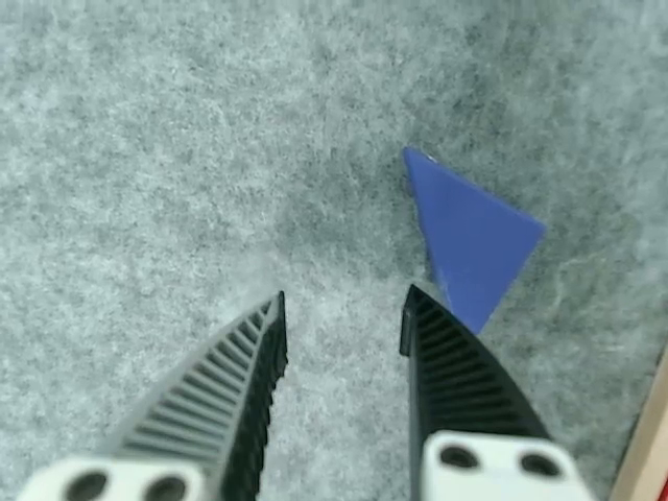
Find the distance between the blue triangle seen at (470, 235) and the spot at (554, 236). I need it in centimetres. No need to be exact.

roughly 3 centimetres

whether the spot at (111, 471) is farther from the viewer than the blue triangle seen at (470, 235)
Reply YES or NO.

NO

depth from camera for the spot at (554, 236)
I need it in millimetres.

roughly 142 millimetres

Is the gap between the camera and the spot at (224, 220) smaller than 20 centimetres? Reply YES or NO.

YES

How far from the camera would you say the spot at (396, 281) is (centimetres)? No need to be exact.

roughly 14 centimetres

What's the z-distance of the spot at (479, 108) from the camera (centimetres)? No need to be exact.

roughly 13 centimetres

